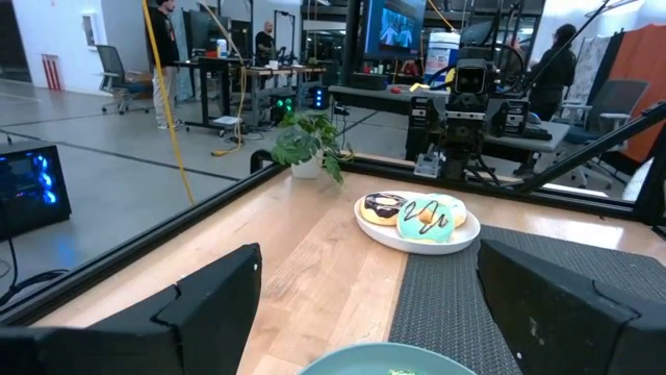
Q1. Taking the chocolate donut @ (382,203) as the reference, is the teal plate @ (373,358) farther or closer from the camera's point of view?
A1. Closer.

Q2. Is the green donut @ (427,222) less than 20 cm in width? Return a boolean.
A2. True

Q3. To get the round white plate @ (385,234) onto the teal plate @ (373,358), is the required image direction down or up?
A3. Down.

